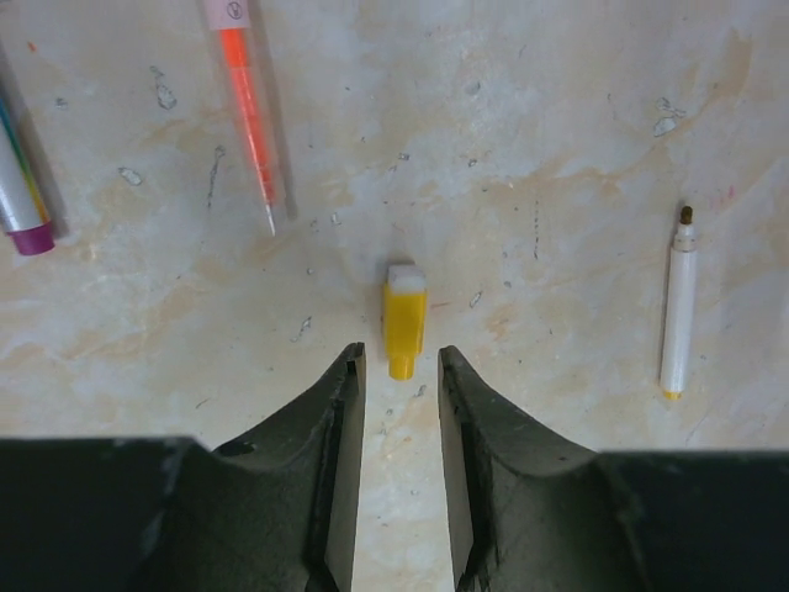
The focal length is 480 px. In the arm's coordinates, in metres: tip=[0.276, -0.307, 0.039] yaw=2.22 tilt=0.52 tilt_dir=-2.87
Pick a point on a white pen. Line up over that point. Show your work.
White pen: pixel (683, 247)
Going straight down, the gripper lands at: (395, 338)
Error right in the picture ≈ 0.112 m
Error up in the picture ≈ 0.023 m
Picture right, in the arm's axes = (cos(yaw), sin(yaw)) = (cos(2.22), sin(2.22)) = (-0.605, 0.797)
Picture up, in the arm's axes = (-sin(yaw), cos(yaw)) = (-0.797, -0.605)
Move = error right × picture right + error up × picture up = 0.112 × (-0.605, 0.797) + 0.023 × (-0.797, -0.605) = (-0.086, 0.075) m
New position = tip + move = (0.276, -0.307) + (-0.086, 0.075) = (0.190, -0.232) m
Distance to move = √((-0.086)² + 0.075²) = 0.114 m
Lined up to begin with (within 0.02 m)? 0.114 ≥ 0.02, so no
